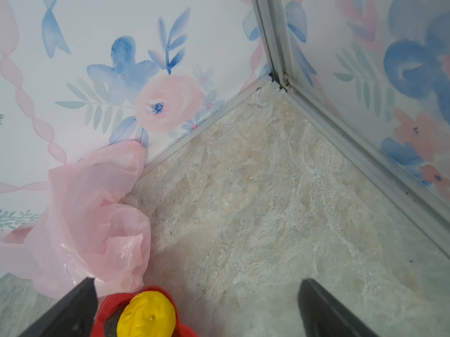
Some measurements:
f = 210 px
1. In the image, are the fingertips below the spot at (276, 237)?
Yes
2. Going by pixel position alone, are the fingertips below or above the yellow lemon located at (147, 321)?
Above
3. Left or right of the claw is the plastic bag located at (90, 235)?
Left
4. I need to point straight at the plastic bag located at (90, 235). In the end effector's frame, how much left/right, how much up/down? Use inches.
Left: 7 in and down: 6 in
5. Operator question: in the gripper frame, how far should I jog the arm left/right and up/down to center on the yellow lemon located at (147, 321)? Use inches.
Left: 2 in and down: 7 in
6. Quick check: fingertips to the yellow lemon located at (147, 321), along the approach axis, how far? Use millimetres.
About 93 mm
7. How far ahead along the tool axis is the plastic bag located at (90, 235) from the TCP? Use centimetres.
About 21 cm
